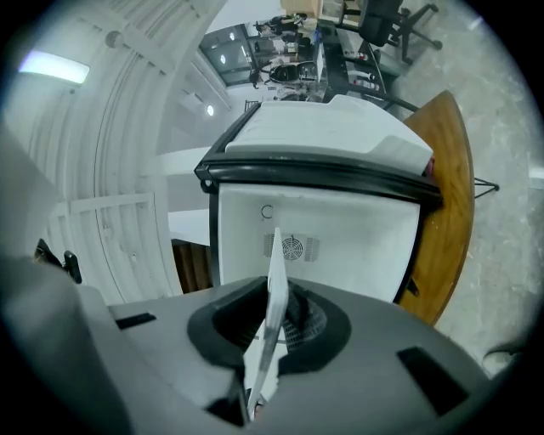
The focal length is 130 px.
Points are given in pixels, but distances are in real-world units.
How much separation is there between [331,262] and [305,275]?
0.106 meters

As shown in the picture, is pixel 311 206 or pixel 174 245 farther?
pixel 174 245

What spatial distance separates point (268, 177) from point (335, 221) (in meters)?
0.330

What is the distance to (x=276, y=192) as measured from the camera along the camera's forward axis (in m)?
0.228

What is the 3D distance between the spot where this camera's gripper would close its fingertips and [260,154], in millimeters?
158

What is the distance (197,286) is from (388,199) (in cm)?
308.9

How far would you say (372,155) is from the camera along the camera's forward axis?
0.154 m

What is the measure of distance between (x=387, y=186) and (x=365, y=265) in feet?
1.130

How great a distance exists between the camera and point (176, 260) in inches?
73.01

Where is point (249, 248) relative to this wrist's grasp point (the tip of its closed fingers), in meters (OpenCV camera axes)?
(-0.062, 0.052, 0.311)

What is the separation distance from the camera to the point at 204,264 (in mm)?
2327

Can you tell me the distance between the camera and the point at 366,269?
367 mm

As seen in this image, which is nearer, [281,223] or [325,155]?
[325,155]

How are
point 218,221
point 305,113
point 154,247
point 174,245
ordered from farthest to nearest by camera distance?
point 174,245 > point 154,247 > point 305,113 > point 218,221

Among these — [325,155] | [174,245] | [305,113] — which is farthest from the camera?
[174,245]

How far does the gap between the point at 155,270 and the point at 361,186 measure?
2479 mm

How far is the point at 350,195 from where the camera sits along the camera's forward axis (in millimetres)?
205

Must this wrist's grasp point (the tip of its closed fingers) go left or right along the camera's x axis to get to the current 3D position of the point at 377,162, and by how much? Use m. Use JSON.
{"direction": "right", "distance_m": 0.176}

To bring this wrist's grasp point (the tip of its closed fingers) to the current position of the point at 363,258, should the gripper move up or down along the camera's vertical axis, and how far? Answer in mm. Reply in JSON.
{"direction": "down", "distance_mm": 93}

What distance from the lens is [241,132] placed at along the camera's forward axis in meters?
0.248

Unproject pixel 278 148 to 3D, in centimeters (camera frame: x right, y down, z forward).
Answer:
(1.2, -10.2, 17.6)

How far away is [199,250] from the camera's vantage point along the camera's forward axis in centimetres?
220.5

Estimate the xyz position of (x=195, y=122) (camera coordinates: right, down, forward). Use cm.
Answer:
(-316.9, -398.2, 424.1)

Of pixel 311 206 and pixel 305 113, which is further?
pixel 311 206

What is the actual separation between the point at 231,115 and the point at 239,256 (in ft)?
27.391

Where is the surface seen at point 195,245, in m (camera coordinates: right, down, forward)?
(-1.361, 0.515, 2.138)

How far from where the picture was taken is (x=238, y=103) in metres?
5.712
